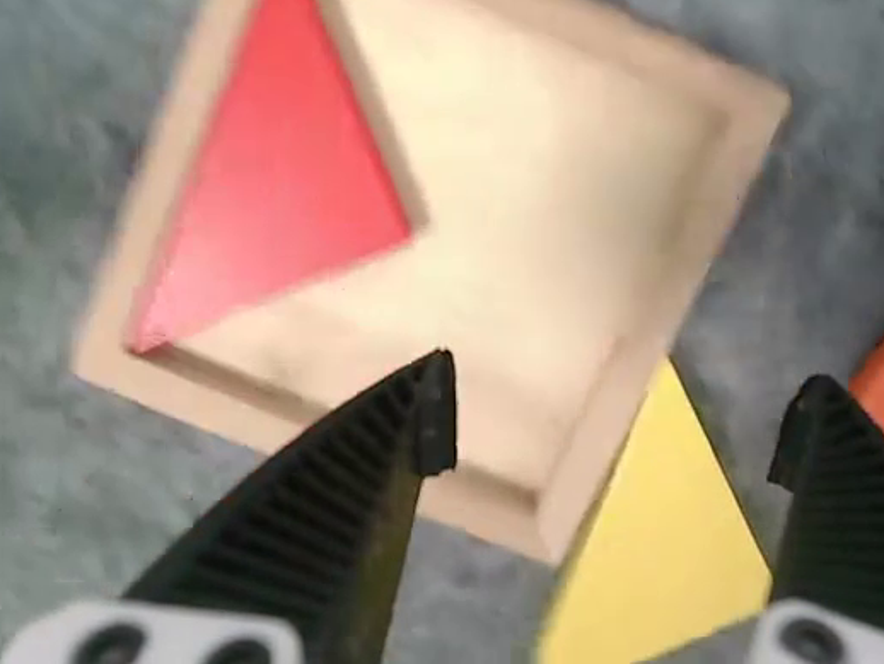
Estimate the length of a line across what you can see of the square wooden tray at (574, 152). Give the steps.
Actual size ≈ 12.4 cm
Edge pixels: (162, 112), (674, 334)
Apparent size = √((674 - 162)² + (334 - 112)²) = 558 px
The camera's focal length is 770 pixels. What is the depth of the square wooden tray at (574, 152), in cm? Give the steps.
Distance from the camera = focal length · actual size / apparent size = 770 · 12.4 / 558 = 17.1 cm
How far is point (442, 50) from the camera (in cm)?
17.1
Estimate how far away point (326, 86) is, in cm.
16.8
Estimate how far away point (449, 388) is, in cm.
12.0
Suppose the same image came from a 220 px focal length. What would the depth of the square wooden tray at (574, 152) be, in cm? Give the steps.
Distance from the camera = focal length · actual size / apparent size = 220 · 12.4 / 558 = 4.9 cm
